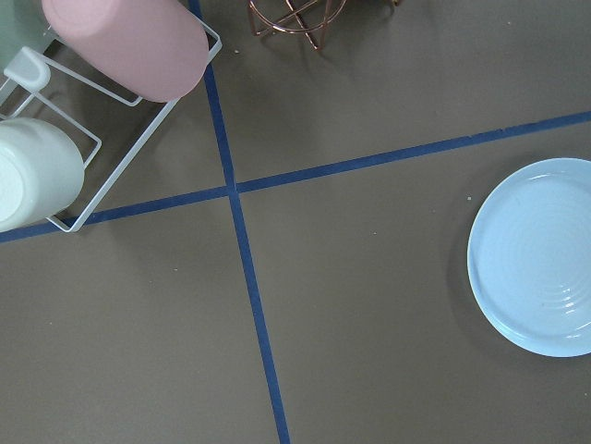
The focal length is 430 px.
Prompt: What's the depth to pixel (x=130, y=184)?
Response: Its depth is about 39.9 cm.

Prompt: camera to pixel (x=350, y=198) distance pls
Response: Roughly 40.7 cm.

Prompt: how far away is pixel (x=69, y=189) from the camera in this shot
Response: Roughly 30.1 cm from the viewpoint.

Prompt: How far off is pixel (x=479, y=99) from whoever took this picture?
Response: Roughly 41.2 cm from the viewpoint.

